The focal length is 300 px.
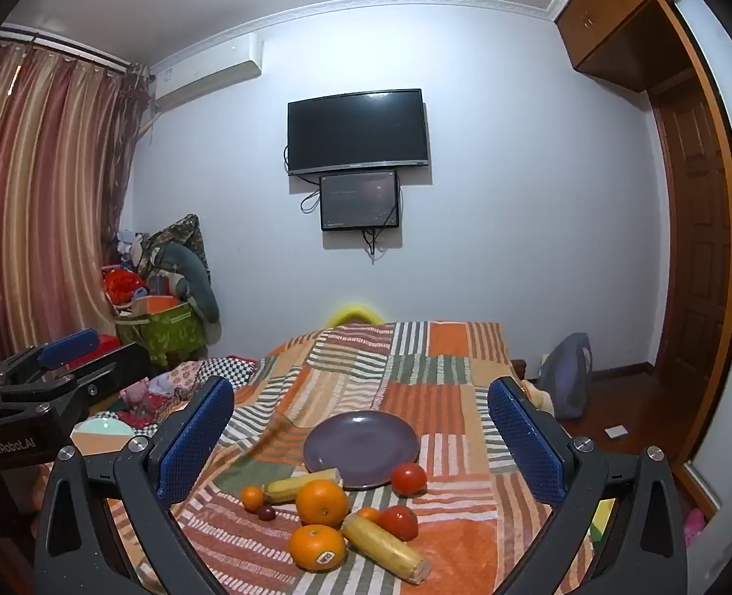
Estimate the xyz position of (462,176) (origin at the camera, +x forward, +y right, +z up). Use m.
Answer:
(1.409, 0.499, 0.619)

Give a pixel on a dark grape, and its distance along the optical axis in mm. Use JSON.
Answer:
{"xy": [265, 512], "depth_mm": 309}

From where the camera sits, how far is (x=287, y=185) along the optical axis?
153.1 cm

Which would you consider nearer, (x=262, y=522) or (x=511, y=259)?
(x=262, y=522)

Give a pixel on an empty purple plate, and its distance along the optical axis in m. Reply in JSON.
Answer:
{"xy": [362, 444], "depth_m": 0.474}

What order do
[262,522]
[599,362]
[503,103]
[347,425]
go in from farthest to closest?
[599,362], [503,103], [347,425], [262,522]

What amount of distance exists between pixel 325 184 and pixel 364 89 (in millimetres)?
613

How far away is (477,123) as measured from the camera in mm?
1335

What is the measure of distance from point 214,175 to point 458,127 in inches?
56.50

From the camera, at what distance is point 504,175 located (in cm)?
137.4

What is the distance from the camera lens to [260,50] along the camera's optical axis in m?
1.333

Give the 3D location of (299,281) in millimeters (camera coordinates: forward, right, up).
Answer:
(1629, -365, 87)

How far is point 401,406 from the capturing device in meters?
0.598

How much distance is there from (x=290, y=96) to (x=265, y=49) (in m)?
0.478

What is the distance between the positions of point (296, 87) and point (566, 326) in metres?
2.106

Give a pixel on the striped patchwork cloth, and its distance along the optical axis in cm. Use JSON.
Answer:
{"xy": [442, 402], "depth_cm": 59.6}

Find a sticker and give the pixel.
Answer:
(326, 558)

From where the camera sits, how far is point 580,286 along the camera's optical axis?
4.680 feet

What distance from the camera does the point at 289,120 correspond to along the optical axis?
54.56 inches

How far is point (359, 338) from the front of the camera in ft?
2.761

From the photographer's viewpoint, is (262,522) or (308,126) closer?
(262,522)
